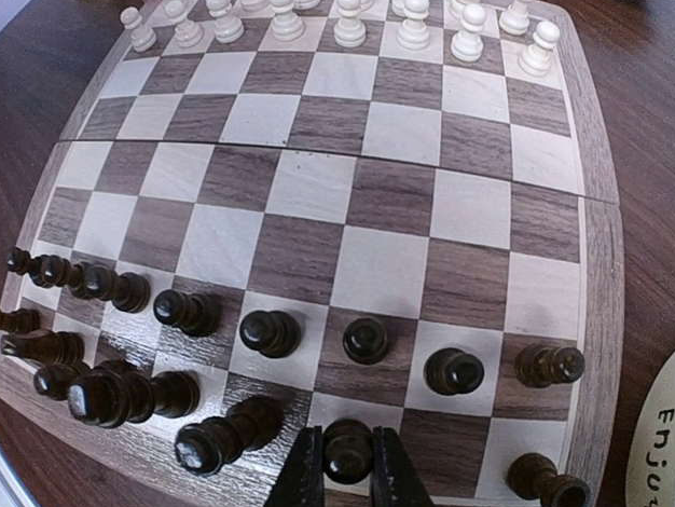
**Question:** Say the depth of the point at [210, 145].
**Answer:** approximately 5.8 inches

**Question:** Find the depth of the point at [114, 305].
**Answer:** approximately 4.7 inches

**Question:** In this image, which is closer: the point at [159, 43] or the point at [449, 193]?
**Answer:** the point at [449, 193]

